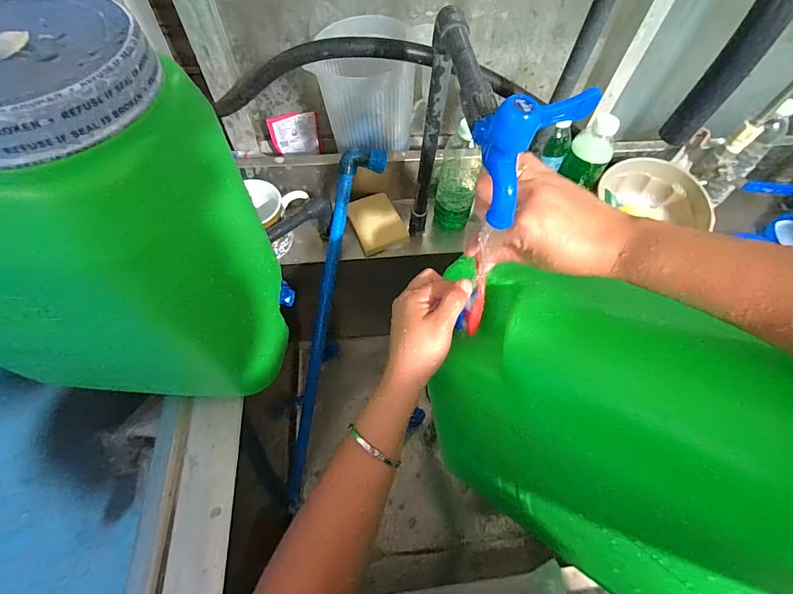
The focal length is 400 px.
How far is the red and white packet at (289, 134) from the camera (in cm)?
70.2
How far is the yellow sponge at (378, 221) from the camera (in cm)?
65.8
